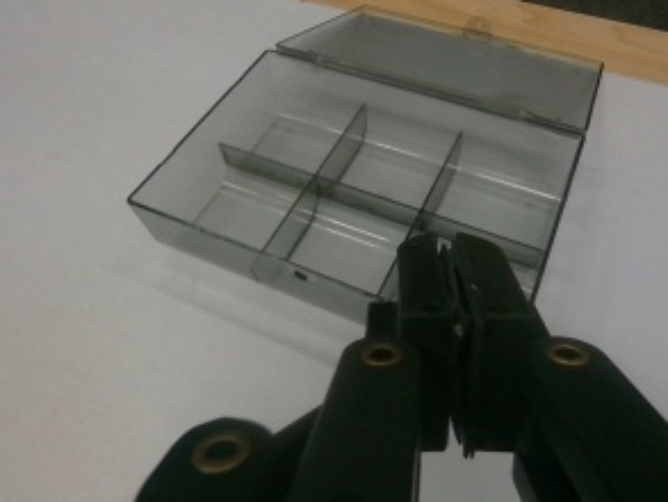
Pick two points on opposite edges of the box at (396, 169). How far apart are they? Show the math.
True size ≈ 19.2 cm
Endpoints: (204, 117), (558, 213)
Size in the image = √((558 - 204)² + (213 - 117)²) = 367 px
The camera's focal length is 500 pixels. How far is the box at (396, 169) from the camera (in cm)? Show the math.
Depth = focal length · true size / size in the image = 500 · 19.2 / 367 = 26.2 cm
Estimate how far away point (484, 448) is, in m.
0.083
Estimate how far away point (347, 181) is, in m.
0.280
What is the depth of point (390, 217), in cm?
26.0
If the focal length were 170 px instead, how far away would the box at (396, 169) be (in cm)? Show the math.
Depth = focal length · true size / size in the image = 170 · 19.2 / 367 = 8.9 cm
